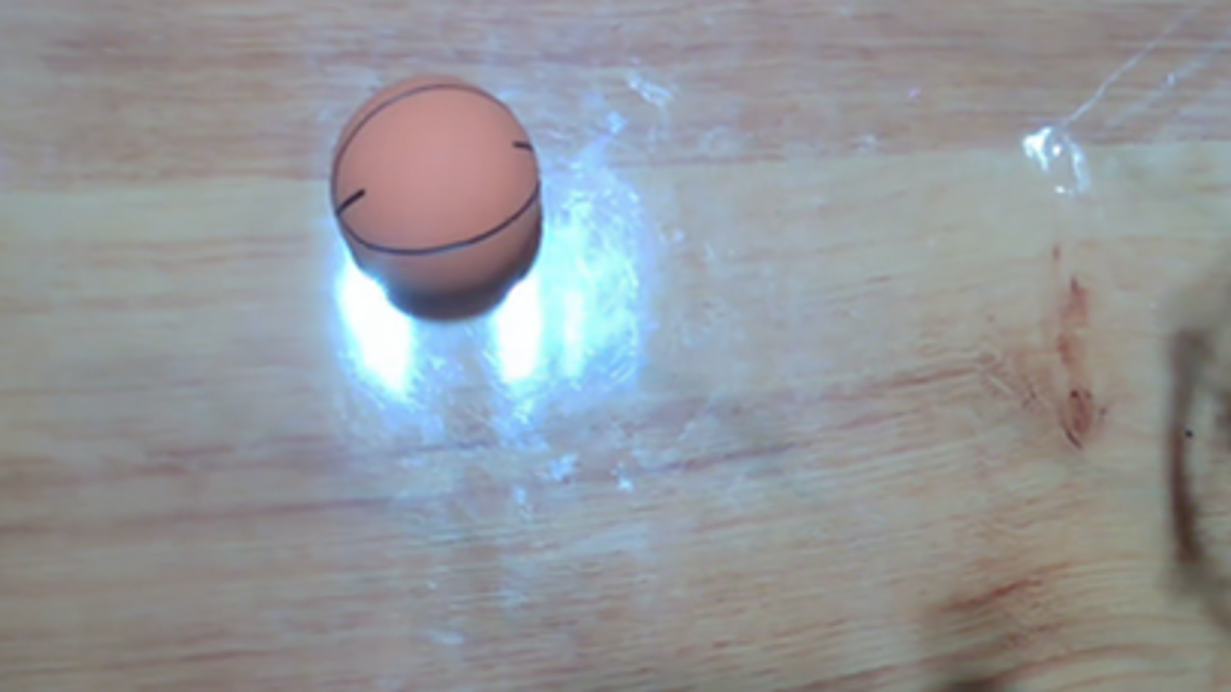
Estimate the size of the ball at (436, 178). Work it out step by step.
Real size ≈ 6.0 cm
Edges: (436, 76), (436, 299)
Size in the image = 299 - 76 = 223 px
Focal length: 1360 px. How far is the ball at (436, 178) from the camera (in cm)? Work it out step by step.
Distance = focal length · real size / size in the image = 1360 · 6.0 / 223 = 36.6 cm
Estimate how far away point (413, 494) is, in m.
0.426
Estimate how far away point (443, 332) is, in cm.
42.4
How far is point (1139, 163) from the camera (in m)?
0.422
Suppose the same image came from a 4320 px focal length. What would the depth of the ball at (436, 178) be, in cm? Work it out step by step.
Distance = focal length · real size / size in the image = 4320 · 6.0 / 223 = 116.2 cm
